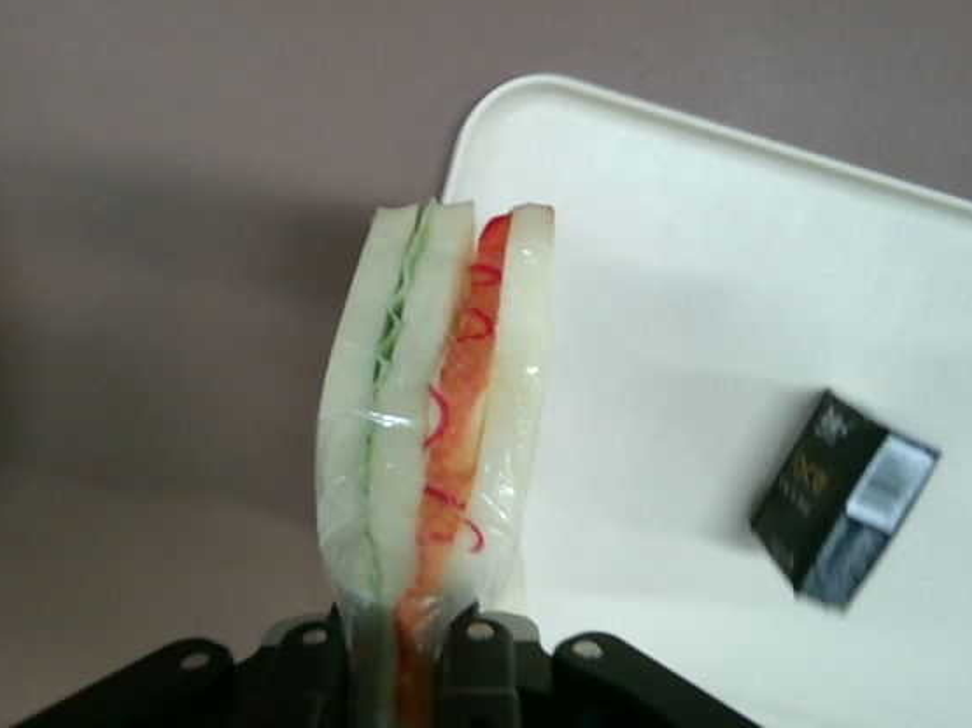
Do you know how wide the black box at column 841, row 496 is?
roughly 5.2 cm
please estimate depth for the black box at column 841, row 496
roughly 25.4 cm
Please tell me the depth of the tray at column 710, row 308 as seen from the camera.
roughly 29.1 cm
